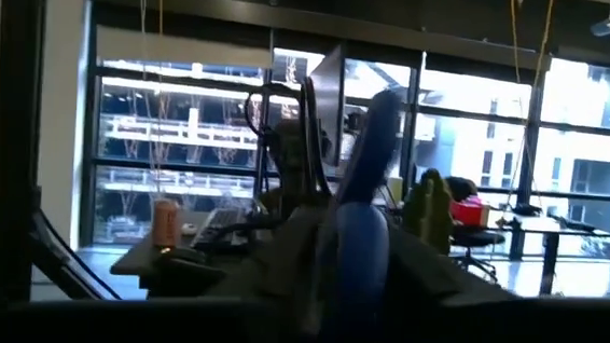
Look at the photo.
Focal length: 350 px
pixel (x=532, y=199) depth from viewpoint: 385.2 centimetres.
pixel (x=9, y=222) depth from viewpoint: 42.0 centimetres.
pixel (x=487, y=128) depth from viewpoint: 368.5 centimetres.
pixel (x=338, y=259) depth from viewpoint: 7.7 centimetres.
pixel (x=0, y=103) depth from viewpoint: 39.7 centimetres.
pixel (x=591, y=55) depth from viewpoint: 356.1 centimetres.
